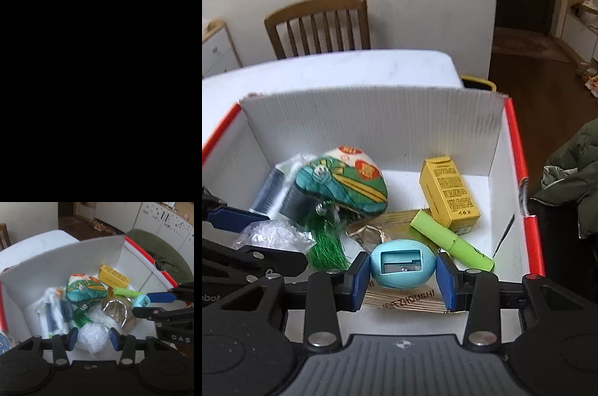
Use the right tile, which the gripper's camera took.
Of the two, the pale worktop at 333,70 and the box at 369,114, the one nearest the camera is the box.
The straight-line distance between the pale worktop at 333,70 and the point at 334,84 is 6 centimeters.
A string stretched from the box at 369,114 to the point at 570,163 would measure 53 centimeters.
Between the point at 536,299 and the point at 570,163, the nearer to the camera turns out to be the point at 536,299.
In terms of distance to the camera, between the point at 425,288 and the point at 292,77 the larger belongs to the point at 292,77.
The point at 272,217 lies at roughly 23 centimeters from the camera.
